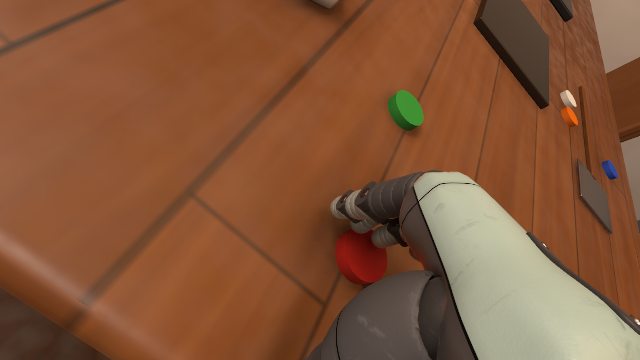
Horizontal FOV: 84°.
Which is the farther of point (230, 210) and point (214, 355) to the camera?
point (230, 210)

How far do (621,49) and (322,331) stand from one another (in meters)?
2.512

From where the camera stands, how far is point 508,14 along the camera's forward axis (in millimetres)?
612

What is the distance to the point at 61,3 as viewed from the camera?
18.2 cm

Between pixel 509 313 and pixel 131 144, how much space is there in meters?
0.173

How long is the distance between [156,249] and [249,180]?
2.51 inches

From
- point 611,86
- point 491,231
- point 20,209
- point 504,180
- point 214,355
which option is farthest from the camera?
point 611,86

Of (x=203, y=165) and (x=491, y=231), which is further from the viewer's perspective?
(x=203, y=165)

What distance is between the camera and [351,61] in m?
0.313

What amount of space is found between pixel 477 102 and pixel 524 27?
1.054 feet

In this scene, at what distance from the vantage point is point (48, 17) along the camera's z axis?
0.175m

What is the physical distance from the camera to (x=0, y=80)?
0.506ft

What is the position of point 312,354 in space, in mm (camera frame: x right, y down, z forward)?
(-3, 58, 120)

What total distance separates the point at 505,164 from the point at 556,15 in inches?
29.94

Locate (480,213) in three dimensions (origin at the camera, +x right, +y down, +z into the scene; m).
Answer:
(0.047, 0.010, 0.106)

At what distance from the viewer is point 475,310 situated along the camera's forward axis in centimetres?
7.8

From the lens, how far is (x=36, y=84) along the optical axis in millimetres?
162

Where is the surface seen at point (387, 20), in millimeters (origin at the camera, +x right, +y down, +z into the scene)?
(71, -168, 379)

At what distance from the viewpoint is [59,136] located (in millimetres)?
160

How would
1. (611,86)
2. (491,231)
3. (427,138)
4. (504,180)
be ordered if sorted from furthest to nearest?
(611,86), (504,180), (427,138), (491,231)

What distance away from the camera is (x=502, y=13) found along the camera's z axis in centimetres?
59.2

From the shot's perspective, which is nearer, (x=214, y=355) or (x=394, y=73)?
(x=214, y=355)
